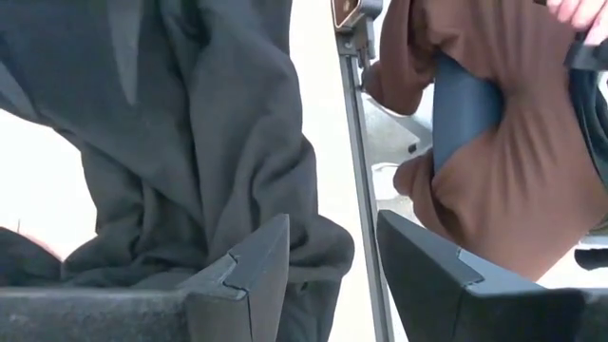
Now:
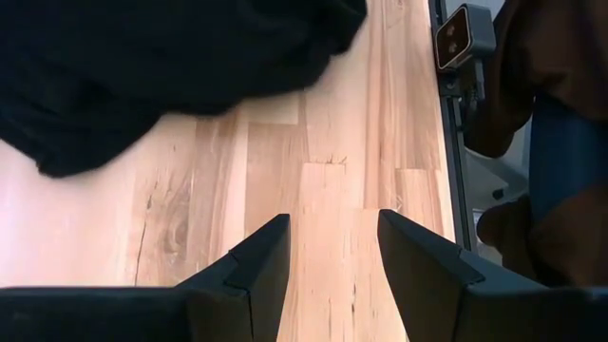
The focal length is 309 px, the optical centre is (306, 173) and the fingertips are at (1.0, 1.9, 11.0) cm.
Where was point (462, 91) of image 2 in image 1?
[357, 50]
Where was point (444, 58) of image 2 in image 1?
[340, 17]
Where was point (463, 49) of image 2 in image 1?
[354, 8]
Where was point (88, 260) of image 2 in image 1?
out of view
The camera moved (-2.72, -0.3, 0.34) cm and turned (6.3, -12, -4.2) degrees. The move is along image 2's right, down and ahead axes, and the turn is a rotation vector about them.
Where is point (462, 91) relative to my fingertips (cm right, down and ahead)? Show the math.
Same point in image 1: (357, 50)
Lens distortion: small
Without the rotation = (357, 50) rotated by (-6.3, 12, 4.2) degrees = (432, 88)
Disparity in x = 432 - 462 = -30 px
Pixels from centre = 432 - 306 = 126 px
Depth = (focal length * move right - pixels from centre * move ahead) / disparity = (309 * (-2.72) - 126 * 0.34) / (-30) = (-840.48 - 42.84) / (-30) = -883.32 / (-30) = 29.4 cm
Right of the camera ≈ 15.0 cm
Down from the camera ≈ -7.9 cm
Offset = (right, down, depth) - fingertips = (15.0, -7.9, 29.4) - (1.0, 1.9, 11.0) = (14.0, -9.8, 18.4) cm
Between the fingers? no
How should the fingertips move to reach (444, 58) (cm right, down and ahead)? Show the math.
Same point in image 1: (340, 17)
Lens distortion: small
Without the rotation = (340, 17) rotated by (-6.3, 12, 4.2) degrees = (415, 56)
Disparity in x = 415 - 444 = -29 px
Pixels from centre = 415 - 306 = 109 px
Depth = (focal length * move right - pixels from centre * move ahead) / disparity = (309 * (-2.72) - 109 * 0.34) / (-29) = (-840.48 - 37.06) / (-29) = -877.54 / (-29) = 30.3 cm
Right of the camera ≈ 13.6 cm
Down from the camera ≈ -11.4 cm
Offset = (right, down, depth) - fingertips = (13.6, -11.4, 30.3) - (1.0, 1.9, 11.0) = (12.6, -13.3, 19.3) cm
Between the fingers? no
